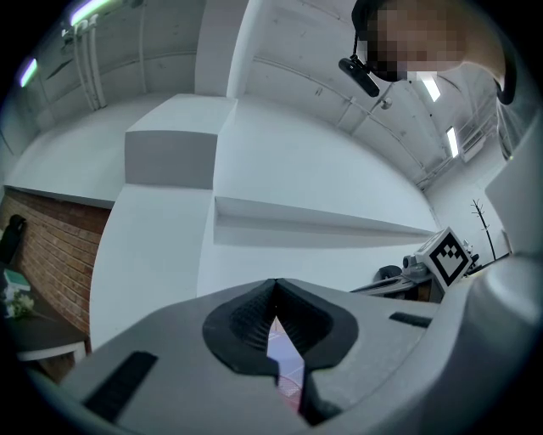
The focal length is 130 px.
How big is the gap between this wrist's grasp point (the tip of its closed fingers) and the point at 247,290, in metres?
0.036

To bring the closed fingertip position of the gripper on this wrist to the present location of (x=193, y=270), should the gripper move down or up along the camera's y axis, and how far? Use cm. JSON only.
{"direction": "down", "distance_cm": 10.5}

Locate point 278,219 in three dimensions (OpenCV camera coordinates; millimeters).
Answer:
(34, 21, 697)

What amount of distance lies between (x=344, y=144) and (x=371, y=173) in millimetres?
467

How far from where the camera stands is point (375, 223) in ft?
2.644

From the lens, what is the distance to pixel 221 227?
59.7cm

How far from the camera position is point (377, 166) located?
1455mm

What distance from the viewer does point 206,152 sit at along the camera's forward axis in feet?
1.328

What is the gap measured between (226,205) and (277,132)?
0.757 metres

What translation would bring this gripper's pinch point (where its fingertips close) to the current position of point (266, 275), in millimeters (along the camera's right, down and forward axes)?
(-34, 221, 445)

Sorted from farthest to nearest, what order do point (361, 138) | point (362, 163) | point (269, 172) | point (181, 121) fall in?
point (361, 138), point (362, 163), point (269, 172), point (181, 121)

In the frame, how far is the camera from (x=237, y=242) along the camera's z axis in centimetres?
59.0

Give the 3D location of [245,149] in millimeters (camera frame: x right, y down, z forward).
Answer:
(-153, -376, 676)

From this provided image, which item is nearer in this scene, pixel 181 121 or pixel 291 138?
pixel 181 121

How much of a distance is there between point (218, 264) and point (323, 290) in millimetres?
536

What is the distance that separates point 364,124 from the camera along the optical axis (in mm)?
1512

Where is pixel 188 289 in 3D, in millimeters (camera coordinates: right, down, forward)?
(-233, 205, 291)

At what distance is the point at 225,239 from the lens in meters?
0.579

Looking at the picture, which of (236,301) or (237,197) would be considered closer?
(236,301)

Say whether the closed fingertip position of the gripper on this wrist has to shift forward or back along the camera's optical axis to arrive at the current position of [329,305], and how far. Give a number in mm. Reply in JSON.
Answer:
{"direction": "back", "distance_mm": 49}

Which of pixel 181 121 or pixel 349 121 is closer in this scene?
pixel 181 121

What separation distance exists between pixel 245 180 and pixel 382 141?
8.770 ft

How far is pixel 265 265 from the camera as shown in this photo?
0.575 m

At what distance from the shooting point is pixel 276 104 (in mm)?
1305

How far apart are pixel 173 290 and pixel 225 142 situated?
629mm

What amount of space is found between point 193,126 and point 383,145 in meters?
2.915

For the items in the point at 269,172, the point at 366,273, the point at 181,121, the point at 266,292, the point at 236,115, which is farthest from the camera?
the point at 236,115
